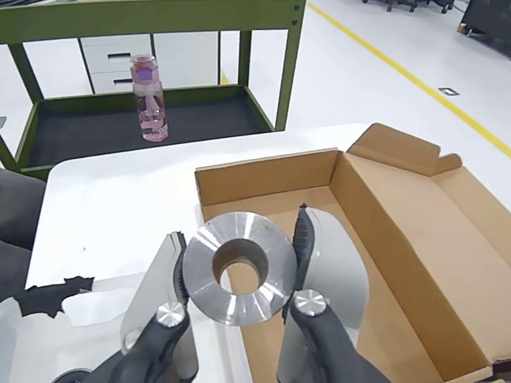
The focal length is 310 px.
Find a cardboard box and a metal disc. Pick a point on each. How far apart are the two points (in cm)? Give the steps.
Cardboard box: at (466, 293), depth: about 31.5 cm
Metal disc: at (249, 238), depth: about 11.6 cm
Offset in the image plane: about 23.3 cm
Depth offset = 31.5 - 11.6 = 19.9 cm
Distance = sqrt(offset in the image plane^2 + depth offset^2) = sqrt(23.3^2 + 19.9^2) = 30.6 cm
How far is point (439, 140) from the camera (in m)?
1.683
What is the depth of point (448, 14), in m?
3.476
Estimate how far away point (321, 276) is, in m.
0.101
